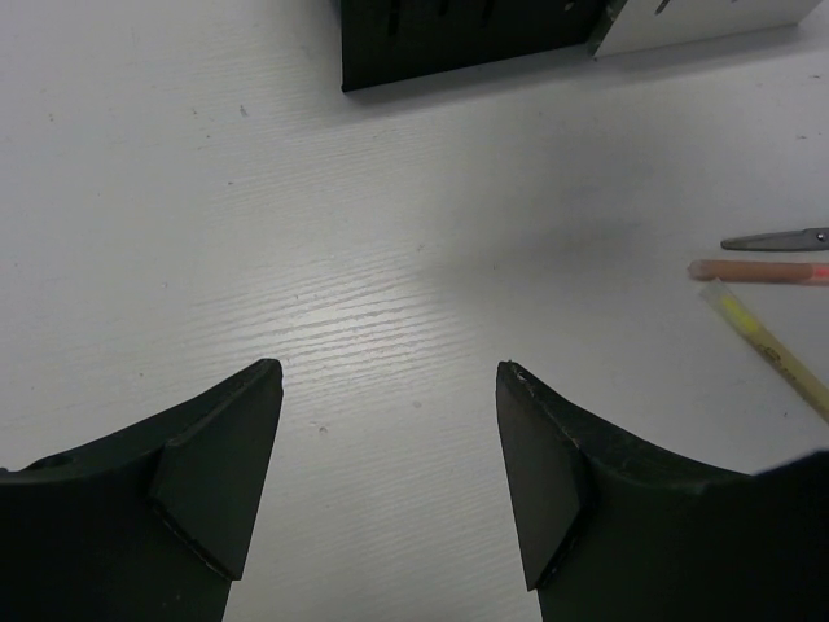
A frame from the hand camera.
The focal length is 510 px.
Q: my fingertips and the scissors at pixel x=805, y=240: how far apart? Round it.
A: 0.35 meters
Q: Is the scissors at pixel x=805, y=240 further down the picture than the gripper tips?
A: no
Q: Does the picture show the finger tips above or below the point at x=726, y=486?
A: above
